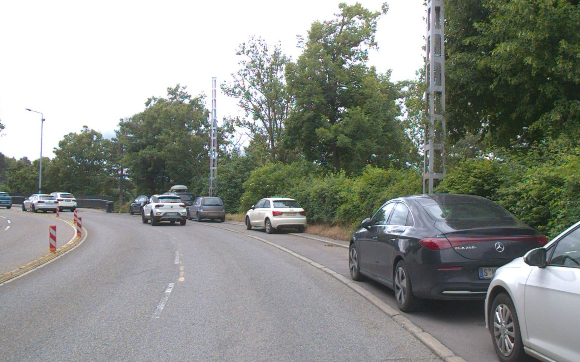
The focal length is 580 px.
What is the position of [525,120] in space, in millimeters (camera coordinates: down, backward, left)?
(-1519, -15001, -6200)

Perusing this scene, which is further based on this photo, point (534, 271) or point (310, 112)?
point (310, 112)

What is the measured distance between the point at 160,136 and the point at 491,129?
100ft

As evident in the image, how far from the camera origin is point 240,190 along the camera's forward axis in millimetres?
37692

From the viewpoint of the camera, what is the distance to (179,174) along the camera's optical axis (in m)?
42.7

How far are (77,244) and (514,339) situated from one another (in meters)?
15.7

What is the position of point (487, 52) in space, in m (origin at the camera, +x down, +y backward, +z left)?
(-2.94, -13.70, -4.74)

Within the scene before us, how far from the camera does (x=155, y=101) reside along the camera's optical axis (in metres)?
48.9

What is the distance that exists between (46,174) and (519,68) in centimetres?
6712

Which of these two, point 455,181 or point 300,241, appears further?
point 300,241

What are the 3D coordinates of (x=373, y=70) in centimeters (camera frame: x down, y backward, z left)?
(-534, -2909, -423)

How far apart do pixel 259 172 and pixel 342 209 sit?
1498 cm

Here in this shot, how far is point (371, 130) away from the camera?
27596 mm

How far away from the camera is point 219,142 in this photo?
153 ft

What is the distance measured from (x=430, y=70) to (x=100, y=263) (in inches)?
353

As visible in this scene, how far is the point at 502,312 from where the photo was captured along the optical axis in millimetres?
5211

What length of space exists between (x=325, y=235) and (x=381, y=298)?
13.9 metres

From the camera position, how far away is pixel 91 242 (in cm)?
1928

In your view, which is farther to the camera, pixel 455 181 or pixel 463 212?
pixel 455 181

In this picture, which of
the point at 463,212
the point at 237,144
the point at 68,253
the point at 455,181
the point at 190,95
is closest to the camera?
the point at 463,212

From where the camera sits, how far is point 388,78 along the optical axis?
1186 inches

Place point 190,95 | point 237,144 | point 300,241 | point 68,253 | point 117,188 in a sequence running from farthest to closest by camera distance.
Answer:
point 117,188 → point 190,95 → point 237,144 → point 300,241 → point 68,253

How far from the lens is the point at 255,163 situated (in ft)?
125
